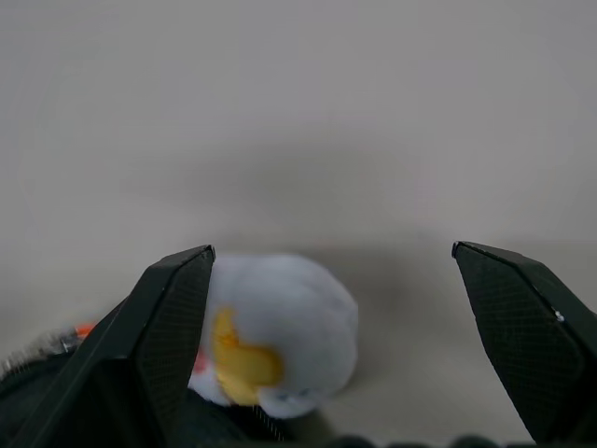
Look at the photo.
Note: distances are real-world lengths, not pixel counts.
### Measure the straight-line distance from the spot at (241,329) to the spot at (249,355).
0.3 inches

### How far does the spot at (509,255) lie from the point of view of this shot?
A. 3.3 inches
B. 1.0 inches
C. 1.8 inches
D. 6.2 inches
A.

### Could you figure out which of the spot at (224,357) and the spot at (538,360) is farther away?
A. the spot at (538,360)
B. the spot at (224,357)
B.

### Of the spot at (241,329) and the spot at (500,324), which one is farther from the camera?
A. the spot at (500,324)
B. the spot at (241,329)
B.

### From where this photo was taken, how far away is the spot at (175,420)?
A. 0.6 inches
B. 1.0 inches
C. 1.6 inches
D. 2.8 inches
D.

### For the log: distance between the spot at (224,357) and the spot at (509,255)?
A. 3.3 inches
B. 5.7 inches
A.

